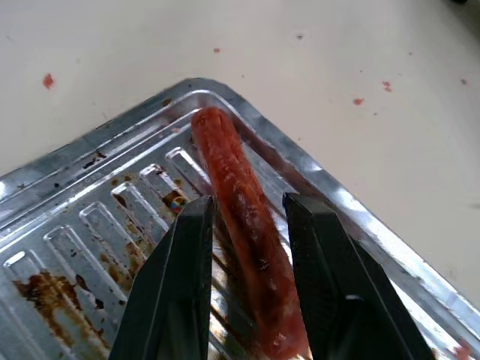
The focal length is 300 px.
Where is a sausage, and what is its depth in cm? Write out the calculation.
Location: (242, 202)
Opposite edges: (231, 238), (274, 224)
Size in the image = sqrt((274 - 231)^2 + (238 - 224)^2) = 45 px
Actual size: about 1.6 cm
Depth = focal length * actual size / size in the image = 300 * 1.6 / 45 = 10.7 cm
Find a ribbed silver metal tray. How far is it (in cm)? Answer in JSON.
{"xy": [87, 210], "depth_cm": 10.1}
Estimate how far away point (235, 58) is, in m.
0.155
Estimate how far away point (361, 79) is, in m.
0.166
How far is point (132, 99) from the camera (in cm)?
12.9
